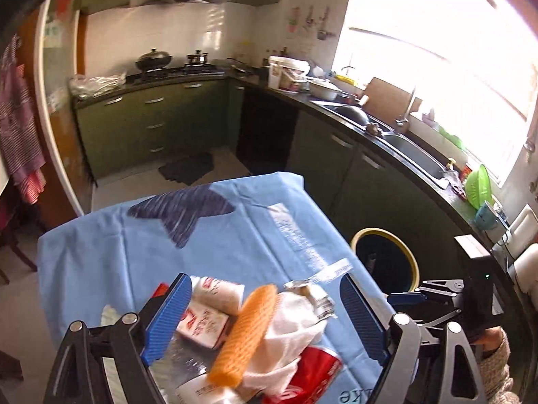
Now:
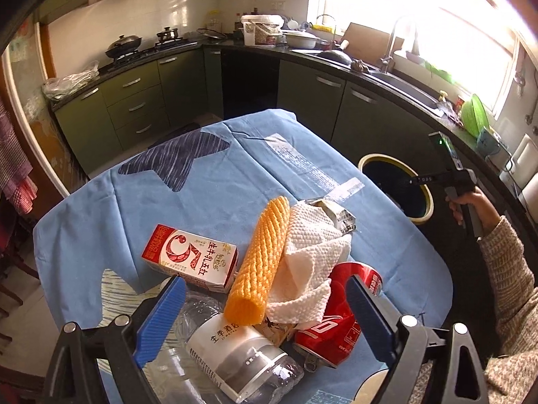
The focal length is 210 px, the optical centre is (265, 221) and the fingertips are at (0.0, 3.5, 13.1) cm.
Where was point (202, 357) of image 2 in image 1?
[187, 402]
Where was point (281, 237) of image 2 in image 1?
[263, 325]
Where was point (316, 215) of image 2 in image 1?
[298, 303]
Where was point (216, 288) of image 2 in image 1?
[206, 348]
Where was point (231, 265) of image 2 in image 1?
[221, 333]
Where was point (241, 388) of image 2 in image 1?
out of view
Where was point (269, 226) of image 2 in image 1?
[254, 315]
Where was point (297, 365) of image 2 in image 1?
out of view
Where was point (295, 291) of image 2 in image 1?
[267, 365]
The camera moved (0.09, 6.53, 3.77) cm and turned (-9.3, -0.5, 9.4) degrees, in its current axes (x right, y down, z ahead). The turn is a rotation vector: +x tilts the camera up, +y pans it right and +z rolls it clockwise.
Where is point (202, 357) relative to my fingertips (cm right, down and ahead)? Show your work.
Match in image 1: (187, 402)
Lens distortion: too large to triangulate
Estimated depth ≈ 14.1 cm
Right of the camera ≈ -5.2 cm
Down from the camera ≈ 11.3 cm
From the fingertips = (right, down, depth) - fingertips = (-5.2, 11.3, 14.1) - (0.0, 3.5, 13.1) = (-5.2, 7.8, 1.0) cm
Would the fingertips close on that exact spot? no
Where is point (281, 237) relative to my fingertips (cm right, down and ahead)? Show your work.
Match in image 1: (263, 325)
Lens distortion: too large to triangulate
Estimated depth ≈ 19.6 cm
Right of the camera = (x - centre x) × depth / focal length = (281 - 265) × 19.6 / 210 = 1.5 cm
Down from the camera = (y - centre y) × depth / focal length = (237 - 221) × 19.6 / 210 = 1.5 cm
From the fingertips = (right, down, depth) - fingertips = (1.5, 1.5, 19.6) - (0.0, 3.5, 13.1) = (1.5, -2.0, 6.5) cm
Would the fingertips close on that exact spot? no
